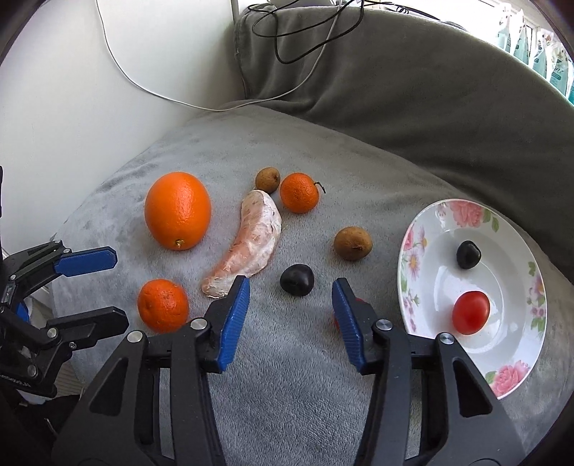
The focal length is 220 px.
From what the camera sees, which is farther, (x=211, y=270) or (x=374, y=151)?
(x=374, y=151)

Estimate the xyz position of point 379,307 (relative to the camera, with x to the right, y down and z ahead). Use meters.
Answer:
(0.066, 0.059, 0.144)

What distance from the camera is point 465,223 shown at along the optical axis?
0.160 metres

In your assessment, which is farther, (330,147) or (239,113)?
(239,113)

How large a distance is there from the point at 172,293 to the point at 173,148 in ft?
0.868

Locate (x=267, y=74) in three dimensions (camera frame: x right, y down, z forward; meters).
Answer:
(-0.040, -0.287, 0.346)

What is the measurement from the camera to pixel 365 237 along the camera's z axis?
0.519ft

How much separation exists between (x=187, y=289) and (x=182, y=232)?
46 millimetres

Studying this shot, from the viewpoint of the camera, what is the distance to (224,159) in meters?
0.267

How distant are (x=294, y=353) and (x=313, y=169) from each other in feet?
0.616

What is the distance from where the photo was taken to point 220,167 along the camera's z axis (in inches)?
10.13

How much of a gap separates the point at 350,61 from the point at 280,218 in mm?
244

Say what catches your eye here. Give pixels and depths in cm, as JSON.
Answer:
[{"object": "dark cherry", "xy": [297, 280], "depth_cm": 14.8}, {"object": "grey cushion", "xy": [287, 358], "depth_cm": 12.5}]

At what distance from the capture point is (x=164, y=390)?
10.6 centimetres

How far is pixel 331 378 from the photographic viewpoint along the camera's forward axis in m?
0.115

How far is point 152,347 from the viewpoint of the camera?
0.063 meters

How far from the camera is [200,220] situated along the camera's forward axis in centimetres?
17.5
